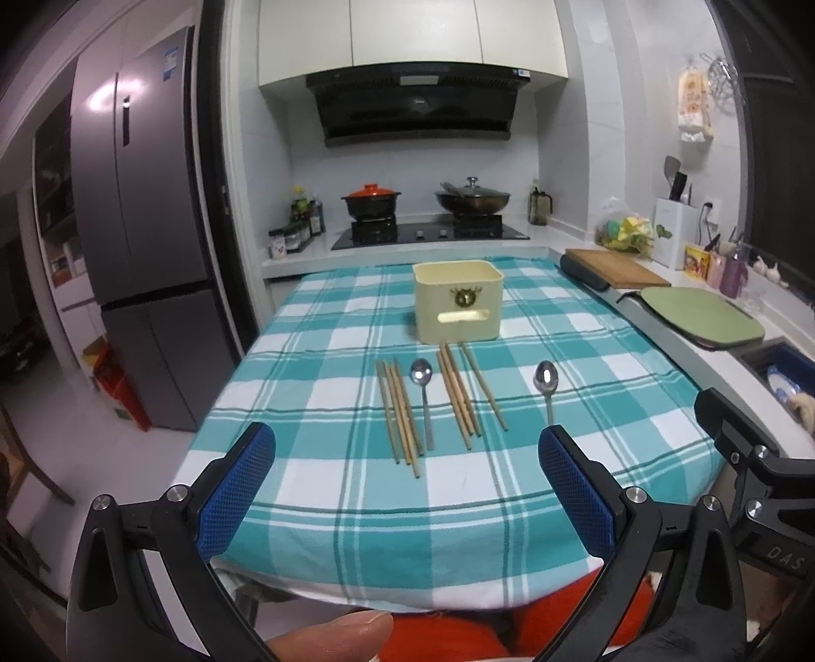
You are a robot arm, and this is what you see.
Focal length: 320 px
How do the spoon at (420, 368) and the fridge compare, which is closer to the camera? The spoon
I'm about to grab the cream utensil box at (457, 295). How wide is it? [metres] 0.158 m
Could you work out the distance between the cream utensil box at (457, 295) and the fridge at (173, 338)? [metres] 1.197 m
